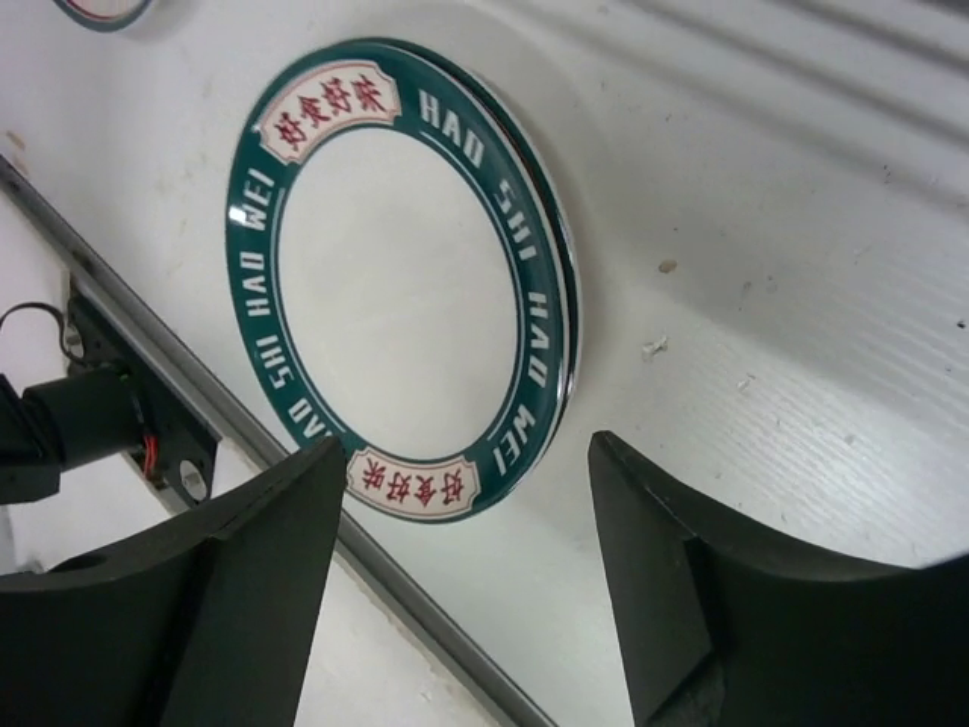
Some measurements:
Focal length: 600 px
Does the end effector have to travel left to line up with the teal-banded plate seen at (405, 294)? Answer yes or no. Yes.
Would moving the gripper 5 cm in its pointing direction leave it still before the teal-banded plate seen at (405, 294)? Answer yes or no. Yes.
